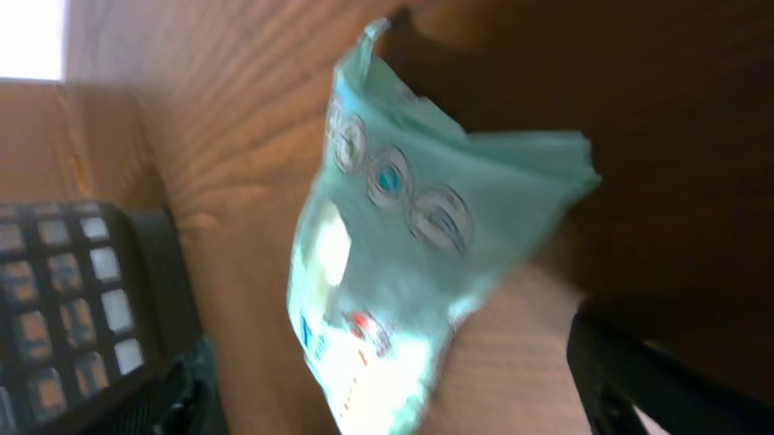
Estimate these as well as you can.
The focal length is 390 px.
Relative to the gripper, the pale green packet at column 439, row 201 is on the right.
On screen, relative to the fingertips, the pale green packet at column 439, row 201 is higher.
